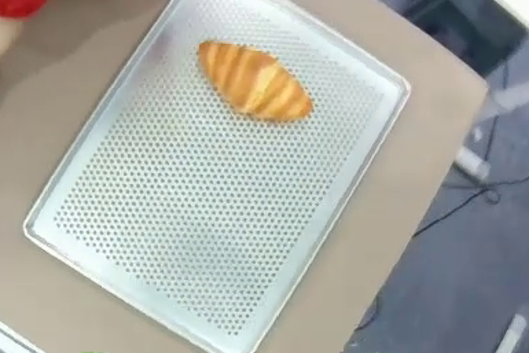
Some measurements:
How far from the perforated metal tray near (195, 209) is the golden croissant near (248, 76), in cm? ~16.3 centimeters
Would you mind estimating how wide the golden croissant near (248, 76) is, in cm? ~7.0 centimeters
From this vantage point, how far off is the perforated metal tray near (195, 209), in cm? ~57.3 centimeters
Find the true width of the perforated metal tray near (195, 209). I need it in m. ~0.309 meters
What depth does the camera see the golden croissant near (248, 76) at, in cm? ~53.1 centimeters
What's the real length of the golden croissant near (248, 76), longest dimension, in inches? ~5.1 inches
